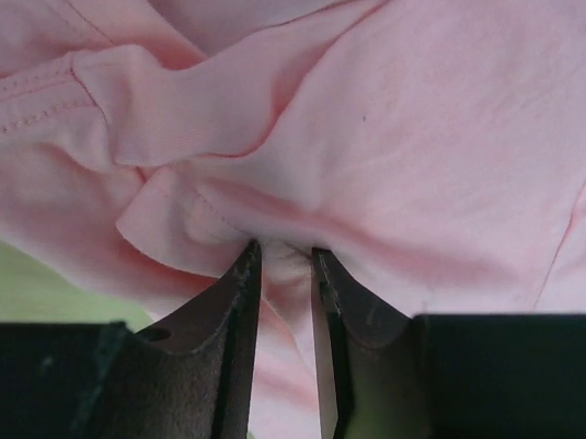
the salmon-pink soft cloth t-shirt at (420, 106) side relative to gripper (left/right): Right.
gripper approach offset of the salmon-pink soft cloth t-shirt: 1.1 inches.
